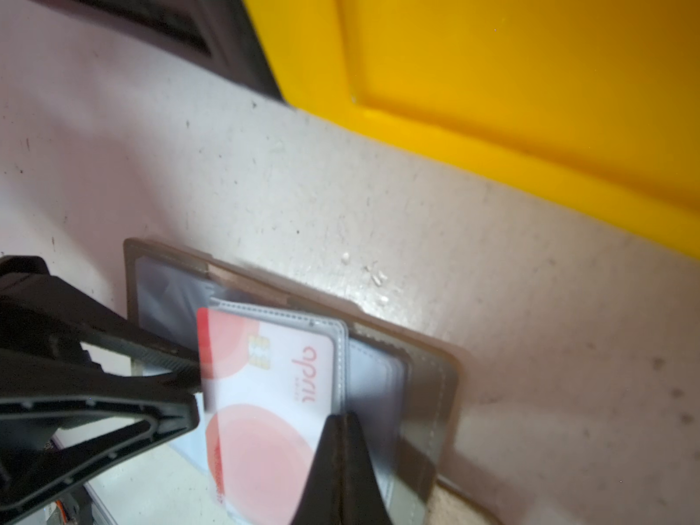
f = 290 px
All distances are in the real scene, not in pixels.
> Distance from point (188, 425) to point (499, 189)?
About 126 mm
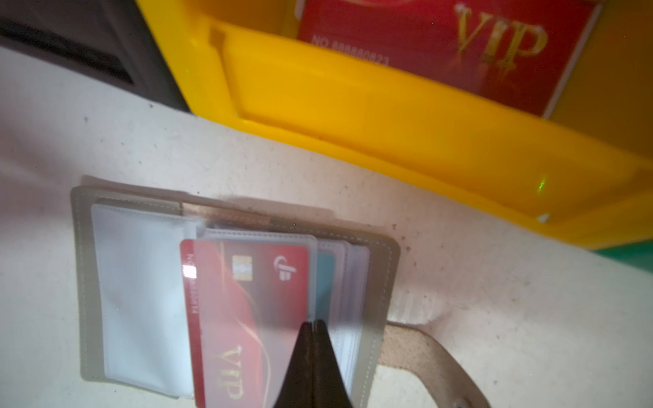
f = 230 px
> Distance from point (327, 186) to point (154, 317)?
About 107 mm
